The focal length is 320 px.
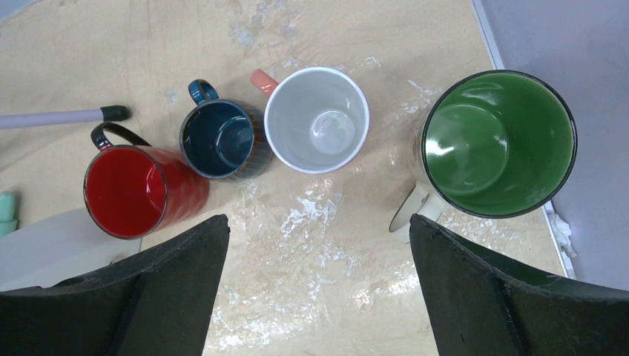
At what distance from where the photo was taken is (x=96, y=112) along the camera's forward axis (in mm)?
358

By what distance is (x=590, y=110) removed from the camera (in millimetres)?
255

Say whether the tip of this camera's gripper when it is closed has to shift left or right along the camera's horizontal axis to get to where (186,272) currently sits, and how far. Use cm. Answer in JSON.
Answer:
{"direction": "left", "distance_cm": 4.1}

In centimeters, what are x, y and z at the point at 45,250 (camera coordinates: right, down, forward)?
(-26.4, 6.5, 30.5)

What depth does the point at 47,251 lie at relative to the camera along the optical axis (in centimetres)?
30.4

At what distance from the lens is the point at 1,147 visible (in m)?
0.418

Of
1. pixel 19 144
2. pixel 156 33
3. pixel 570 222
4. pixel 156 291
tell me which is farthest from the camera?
pixel 19 144

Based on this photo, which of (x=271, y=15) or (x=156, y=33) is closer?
(x=271, y=15)

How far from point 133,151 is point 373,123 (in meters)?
0.239

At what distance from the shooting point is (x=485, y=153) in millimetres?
316

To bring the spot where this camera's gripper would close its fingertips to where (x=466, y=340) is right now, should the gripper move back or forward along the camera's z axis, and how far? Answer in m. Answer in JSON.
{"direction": "back", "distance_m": 0.057}

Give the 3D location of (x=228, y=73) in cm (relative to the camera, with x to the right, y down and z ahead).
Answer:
(-10.4, -12.3, 36.2)

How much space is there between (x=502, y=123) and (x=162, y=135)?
0.367 m

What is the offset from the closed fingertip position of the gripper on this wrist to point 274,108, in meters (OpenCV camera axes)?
(-0.035, -0.085, 0.110)

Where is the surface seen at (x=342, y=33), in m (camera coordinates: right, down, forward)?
(0.023, -0.158, 0.339)

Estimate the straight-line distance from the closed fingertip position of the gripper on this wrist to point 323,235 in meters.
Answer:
0.210

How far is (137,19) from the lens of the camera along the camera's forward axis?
37.6cm

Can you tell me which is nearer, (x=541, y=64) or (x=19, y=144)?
(x=541, y=64)

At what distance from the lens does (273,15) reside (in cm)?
35.0

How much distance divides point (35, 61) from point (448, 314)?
1.763ft

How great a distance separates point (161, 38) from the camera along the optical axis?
37.3 centimetres

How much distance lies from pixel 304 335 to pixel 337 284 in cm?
7.3

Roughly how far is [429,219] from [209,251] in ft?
0.290

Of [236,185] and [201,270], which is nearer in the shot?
[201,270]

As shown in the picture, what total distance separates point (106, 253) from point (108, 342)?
342mm

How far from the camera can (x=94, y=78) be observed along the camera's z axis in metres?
0.390

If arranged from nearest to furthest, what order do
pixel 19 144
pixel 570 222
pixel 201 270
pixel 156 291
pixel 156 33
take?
pixel 156 291, pixel 201 270, pixel 570 222, pixel 156 33, pixel 19 144
